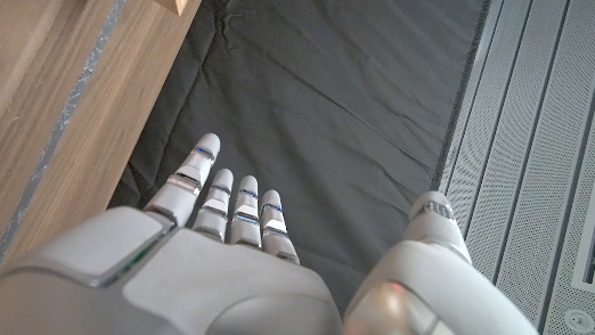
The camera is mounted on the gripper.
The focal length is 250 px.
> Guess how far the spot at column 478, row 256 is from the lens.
140.1 centimeters
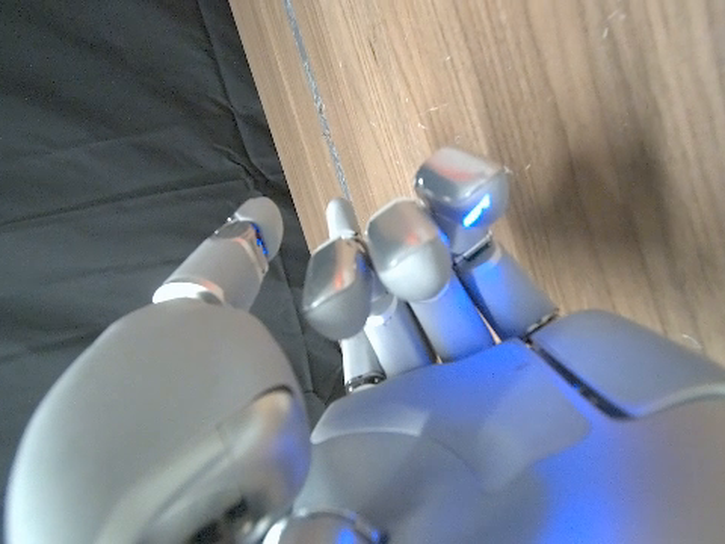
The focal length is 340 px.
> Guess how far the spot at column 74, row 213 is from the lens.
54.4 centimeters
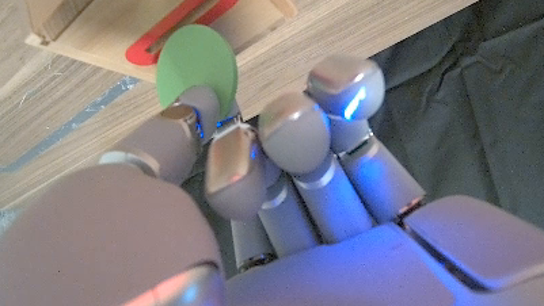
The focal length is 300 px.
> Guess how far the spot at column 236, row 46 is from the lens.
17.4 centimeters
